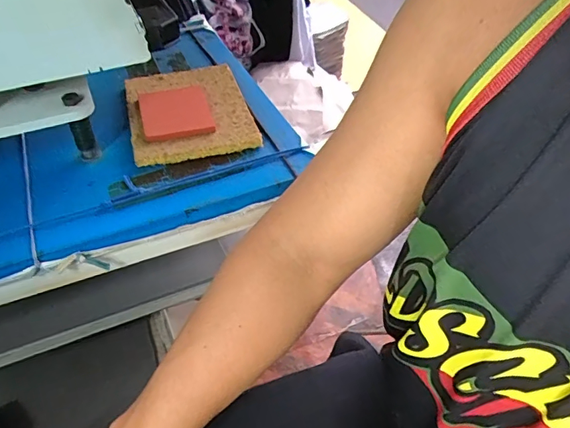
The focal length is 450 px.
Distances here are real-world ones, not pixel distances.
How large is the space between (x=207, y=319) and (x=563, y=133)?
0.258 metres

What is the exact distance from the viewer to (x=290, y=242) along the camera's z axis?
33.8cm

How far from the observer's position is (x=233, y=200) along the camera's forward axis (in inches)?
17.46

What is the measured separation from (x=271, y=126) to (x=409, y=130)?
271 mm

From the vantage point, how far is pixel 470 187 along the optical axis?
0.226 meters

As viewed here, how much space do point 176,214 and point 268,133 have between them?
152mm

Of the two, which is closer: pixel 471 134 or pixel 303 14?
pixel 471 134

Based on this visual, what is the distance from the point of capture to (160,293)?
0.506m

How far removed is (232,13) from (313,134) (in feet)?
1.371

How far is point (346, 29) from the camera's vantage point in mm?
2296

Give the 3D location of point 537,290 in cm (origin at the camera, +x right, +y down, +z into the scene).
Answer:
(10.9, 3.4, 20.5)

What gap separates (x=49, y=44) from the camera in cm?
41.5

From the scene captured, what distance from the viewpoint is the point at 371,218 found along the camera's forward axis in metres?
0.303

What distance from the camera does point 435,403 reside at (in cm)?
30.4

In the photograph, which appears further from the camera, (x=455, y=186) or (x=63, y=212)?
(x=63, y=212)

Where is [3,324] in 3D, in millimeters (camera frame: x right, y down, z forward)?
(-297, 117, 443)

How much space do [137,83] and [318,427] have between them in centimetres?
43.7

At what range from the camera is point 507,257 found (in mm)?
212

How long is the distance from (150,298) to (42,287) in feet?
0.418

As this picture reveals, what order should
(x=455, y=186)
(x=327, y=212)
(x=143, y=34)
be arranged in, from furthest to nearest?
(x=143, y=34)
(x=327, y=212)
(x=455, y=186)

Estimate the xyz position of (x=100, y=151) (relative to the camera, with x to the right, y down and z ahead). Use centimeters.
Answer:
(-20.3, -6.8, 47.6)

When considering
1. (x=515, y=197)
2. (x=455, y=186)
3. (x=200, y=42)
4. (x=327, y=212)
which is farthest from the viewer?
(x=200, y=42)

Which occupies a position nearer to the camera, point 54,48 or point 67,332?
point 54,48
